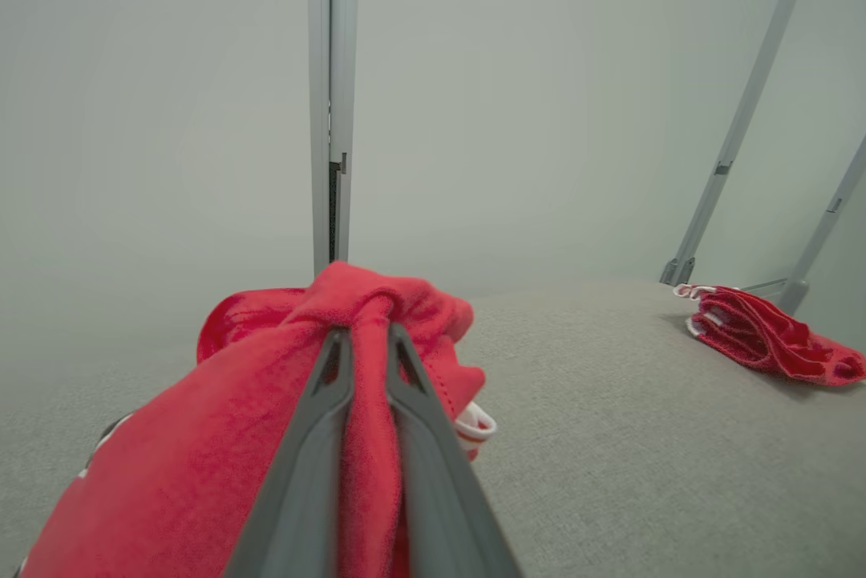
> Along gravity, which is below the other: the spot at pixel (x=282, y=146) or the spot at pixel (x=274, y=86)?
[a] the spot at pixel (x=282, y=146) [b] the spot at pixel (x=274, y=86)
[a] the spot at pixel (x=282, y=146)
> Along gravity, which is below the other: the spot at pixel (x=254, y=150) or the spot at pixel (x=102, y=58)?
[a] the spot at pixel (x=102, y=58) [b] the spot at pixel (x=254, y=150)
[b] the spot at pixel (x=254, y=150)
